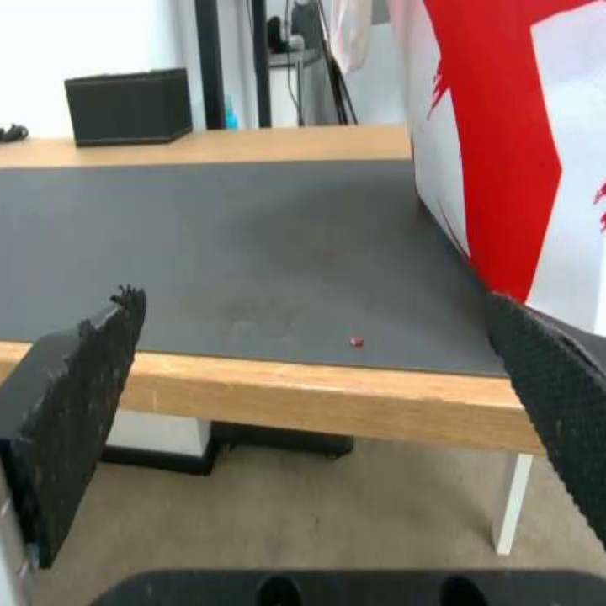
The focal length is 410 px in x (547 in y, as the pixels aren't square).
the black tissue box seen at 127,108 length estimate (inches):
9
